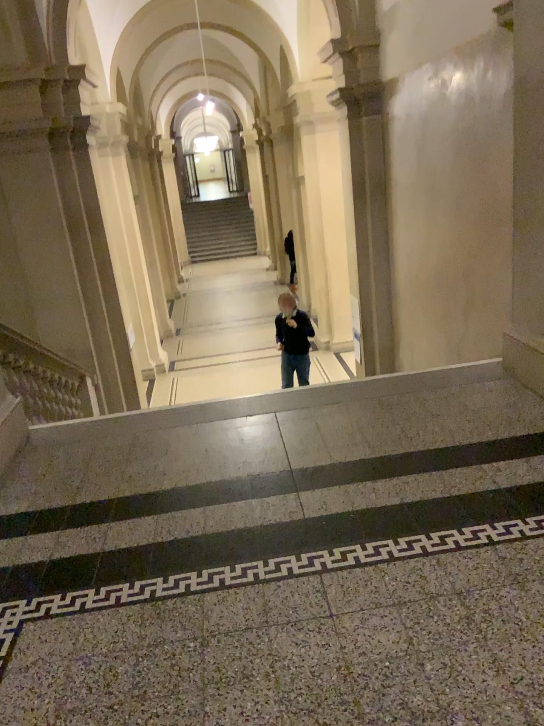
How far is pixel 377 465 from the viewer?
107 inches

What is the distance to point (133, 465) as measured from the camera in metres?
3.02

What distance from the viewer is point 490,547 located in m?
2.08

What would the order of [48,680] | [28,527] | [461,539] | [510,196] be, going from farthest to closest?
[510,196] → [28,527] → [461,539] → [48,680]

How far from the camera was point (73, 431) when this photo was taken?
3.46 meters

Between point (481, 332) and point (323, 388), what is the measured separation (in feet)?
5.13

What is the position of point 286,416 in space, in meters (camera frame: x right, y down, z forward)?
(0.09, 0.34, 3.34)

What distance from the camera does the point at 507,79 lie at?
12.9 ft

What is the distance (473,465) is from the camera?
2.63 meters

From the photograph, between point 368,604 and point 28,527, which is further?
point 28,527

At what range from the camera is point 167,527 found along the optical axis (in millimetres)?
2422

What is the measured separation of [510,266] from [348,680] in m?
2.93

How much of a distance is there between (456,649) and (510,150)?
3134 mm

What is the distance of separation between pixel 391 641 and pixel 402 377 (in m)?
2.12

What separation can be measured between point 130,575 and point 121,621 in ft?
0.71

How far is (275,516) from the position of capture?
2.44 metres

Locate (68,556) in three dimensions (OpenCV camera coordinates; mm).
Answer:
(-778, 770, 2311)

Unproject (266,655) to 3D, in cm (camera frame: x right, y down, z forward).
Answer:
(-1, 87, 174)

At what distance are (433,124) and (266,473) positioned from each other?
355 cm

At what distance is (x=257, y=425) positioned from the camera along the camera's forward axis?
328 cm

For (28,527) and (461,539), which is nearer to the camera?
(461,539)

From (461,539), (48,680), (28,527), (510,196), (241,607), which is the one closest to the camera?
(48,680)

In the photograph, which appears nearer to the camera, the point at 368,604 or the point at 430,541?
the point at 368,604
